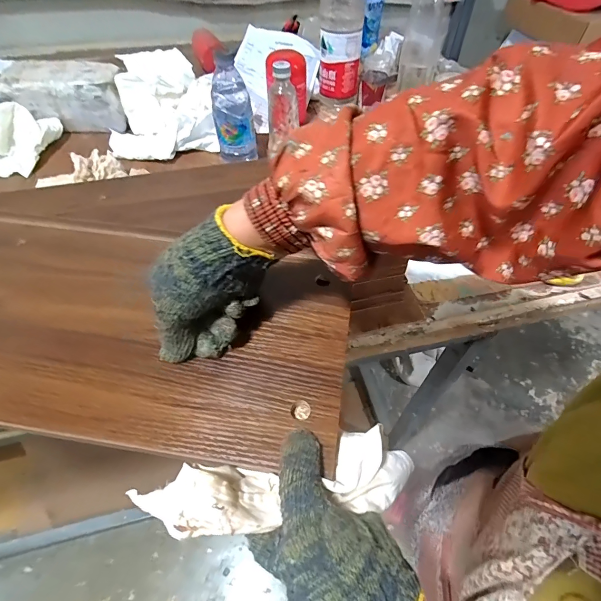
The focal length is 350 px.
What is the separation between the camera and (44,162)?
69.2 cm

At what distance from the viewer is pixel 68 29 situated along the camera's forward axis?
111.4 cm

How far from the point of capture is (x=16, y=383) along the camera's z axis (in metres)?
0.272

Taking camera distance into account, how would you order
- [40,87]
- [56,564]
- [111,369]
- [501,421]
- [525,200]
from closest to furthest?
[525,200], [111,369], [40,87], [56,564], [501,421]

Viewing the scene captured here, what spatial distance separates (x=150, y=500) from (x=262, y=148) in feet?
2.200

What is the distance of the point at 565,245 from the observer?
0.166m

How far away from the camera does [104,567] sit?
96.4cm

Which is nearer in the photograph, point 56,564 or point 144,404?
point 144,404

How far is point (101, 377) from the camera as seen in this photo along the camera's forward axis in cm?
27.6

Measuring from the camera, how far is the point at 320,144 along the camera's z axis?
0.640 ft

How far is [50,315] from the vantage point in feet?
1.013

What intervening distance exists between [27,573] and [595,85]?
144.1 centimetres

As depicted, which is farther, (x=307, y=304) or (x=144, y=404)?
(x=307, y=304)

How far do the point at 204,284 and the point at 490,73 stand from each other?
0.204 m

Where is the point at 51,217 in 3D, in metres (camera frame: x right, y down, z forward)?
(-0.275, -0.092, 0.391)

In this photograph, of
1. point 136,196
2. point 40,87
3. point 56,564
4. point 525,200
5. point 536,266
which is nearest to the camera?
point 525,200

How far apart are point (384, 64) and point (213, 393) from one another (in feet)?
3.009

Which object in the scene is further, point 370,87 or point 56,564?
point 56,564

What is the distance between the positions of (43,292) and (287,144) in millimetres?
271

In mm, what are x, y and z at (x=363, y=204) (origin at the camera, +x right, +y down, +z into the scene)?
(38, -57, 205)

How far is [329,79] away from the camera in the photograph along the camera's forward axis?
2.425 feet

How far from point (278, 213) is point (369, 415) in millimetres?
1152

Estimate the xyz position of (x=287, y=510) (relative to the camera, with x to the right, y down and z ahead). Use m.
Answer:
(-0.007, 0.124, 0.208)
